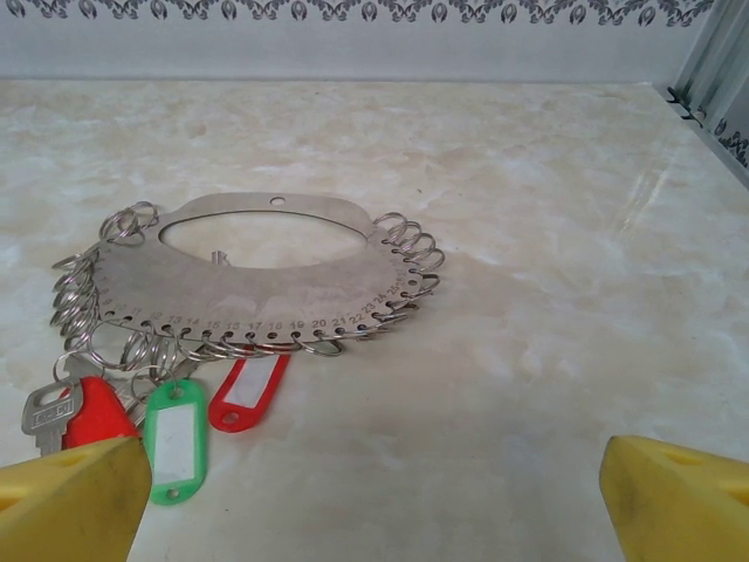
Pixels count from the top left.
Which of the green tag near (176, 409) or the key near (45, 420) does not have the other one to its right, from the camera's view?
the green tag
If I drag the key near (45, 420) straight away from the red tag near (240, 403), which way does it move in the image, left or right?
left
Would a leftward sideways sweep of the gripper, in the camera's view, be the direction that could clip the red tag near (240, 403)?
yes
